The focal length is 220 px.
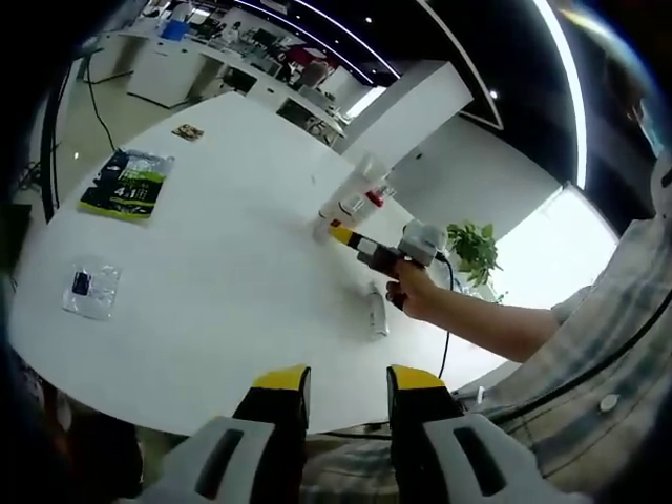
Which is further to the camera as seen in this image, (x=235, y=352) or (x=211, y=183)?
(x=211, y=183)

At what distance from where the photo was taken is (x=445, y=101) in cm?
204.2

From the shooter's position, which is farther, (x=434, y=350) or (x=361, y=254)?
(x=434, y=350)

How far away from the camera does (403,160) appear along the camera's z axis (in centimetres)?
342.6

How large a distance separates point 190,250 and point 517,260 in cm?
267.7

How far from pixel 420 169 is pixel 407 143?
0.720 meters

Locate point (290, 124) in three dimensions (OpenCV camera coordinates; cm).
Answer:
(-26.5, -67.4, 88.2)

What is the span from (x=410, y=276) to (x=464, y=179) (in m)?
2.967

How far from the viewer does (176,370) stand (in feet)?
0.433

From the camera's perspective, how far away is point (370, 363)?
0.310 m

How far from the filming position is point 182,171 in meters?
0.257

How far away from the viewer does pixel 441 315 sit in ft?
1.041

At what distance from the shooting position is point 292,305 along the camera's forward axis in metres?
0.279

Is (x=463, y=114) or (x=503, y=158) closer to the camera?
(x=503, y=158)

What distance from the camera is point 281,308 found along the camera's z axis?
26.4 centimetres

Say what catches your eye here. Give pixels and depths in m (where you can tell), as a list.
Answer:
- small clear bag (89, 289)
- potted plant (473, 247): 1.005 m
- small card (189, 132): 0.316 m
- green packet (124, 184)
- white table (210, 263): 0.223 m
- plaid sleeve (588, 336)

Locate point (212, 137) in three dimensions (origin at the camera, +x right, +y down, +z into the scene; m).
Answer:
(-0.299, -0.289, 0.370)

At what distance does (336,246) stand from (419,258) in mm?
184
